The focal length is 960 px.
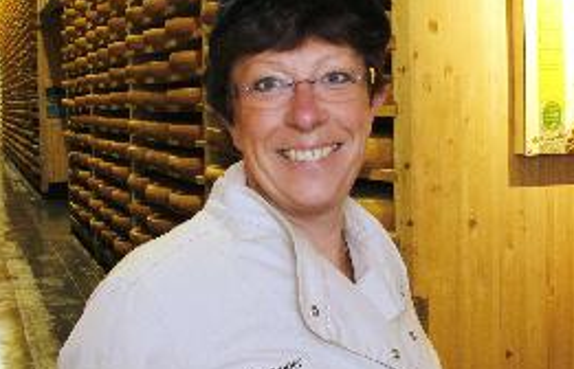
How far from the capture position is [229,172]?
4.48 ft

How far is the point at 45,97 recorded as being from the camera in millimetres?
14086

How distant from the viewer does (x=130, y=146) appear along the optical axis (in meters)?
7.26

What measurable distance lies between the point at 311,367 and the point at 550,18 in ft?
6.32

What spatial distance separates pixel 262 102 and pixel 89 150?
8.52 meters

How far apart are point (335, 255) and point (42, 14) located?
1204 centimetres

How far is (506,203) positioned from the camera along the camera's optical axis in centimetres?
294

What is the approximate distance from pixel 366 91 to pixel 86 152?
28.2 feet

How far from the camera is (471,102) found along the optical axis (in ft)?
9.43

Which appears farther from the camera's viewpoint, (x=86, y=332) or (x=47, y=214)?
(x=47, y=214)

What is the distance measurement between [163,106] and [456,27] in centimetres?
387

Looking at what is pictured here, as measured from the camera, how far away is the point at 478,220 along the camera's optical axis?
9.55ft

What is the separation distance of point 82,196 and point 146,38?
364 cm

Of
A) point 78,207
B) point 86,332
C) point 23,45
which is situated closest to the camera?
point 86,332

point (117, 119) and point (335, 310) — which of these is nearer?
point (335, 310)

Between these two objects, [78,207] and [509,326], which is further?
[78,207]

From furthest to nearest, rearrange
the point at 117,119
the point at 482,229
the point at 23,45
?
1. the point at 23,45
2. the point at 117,119
3. the point at 482,229

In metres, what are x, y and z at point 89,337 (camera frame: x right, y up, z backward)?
(-0.23, -0.18, -1.18)

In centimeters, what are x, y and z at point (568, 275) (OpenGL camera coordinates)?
(90, -29, -304)

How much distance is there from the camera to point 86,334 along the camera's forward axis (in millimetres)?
1185

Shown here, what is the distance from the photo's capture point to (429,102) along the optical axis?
2.83 metres

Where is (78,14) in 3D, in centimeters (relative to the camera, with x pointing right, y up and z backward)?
(-200, 165, -939)

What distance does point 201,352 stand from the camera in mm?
1166
